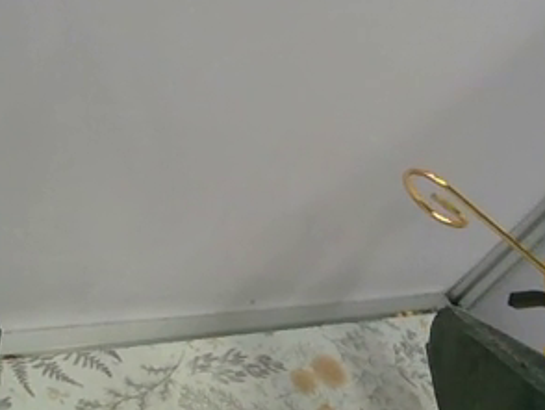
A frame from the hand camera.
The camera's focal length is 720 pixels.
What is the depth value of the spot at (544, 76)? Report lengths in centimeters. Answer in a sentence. The spot at (544, 76) sits 68.1 centimeters from the camera.
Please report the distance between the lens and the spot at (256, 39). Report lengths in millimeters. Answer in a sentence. The spot at (256, 39) lies at roughly 475 millimeters from the camera.
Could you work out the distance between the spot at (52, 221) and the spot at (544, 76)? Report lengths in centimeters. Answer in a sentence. Between the spot at (52, 221) and the spot at (544, 76), the distance is 45.8 centimeters.
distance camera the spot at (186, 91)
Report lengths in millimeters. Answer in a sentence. Along the camera's viewing axis, the spot at (186, 91) is 480 millimeters out.
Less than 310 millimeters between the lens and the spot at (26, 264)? nope
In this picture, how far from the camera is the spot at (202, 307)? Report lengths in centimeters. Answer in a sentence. Looking through the camera, the spot at (202, 307) is about 71.5 centimeters away.
